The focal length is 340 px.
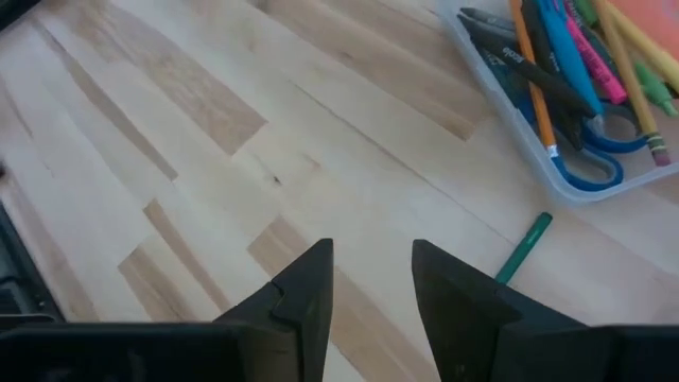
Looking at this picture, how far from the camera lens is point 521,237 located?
236mm

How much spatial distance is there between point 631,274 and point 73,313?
0.409 metres

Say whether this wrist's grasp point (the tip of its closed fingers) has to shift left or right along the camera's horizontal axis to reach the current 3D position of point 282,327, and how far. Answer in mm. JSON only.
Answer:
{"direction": "left", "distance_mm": 20}

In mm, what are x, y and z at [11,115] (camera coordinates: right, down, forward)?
(-370, -87, 383)

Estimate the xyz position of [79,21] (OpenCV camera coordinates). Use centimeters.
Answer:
(-32.6, -21.3, 42.4)

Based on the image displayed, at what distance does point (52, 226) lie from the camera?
1.031 ft

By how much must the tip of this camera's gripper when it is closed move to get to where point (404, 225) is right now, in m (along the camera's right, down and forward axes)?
(0.036, 0.005, 0.144)

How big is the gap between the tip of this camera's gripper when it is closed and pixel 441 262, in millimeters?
27

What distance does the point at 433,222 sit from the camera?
25.1 centimetres

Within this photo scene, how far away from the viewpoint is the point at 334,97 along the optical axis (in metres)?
0.308

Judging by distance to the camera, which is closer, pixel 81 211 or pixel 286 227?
pixel 286 227

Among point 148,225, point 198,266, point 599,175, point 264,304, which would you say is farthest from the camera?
point 148,225

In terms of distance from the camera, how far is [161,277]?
0.274 metres

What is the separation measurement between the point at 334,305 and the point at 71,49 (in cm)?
43.5

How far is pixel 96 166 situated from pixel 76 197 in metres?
0.034

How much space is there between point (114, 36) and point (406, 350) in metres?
0.456

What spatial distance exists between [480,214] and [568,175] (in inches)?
2.46

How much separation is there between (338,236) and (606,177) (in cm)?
19.0

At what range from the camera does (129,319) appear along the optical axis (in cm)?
26.7

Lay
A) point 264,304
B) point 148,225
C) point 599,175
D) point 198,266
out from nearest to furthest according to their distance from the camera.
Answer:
point 264,304
point 599,175
point 198,266
point 148,225

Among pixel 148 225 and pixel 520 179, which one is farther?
pixel 148 225

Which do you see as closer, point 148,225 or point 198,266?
point 198,266

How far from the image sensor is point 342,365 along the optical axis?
0.227 m

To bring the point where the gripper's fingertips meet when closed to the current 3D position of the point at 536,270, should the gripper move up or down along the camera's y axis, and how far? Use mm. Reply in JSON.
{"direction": "down", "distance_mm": 33}

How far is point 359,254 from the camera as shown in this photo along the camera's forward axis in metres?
0.252

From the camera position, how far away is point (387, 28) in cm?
32.6

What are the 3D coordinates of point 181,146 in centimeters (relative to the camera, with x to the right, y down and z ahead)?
(-14.8, -4.3, 31.9)
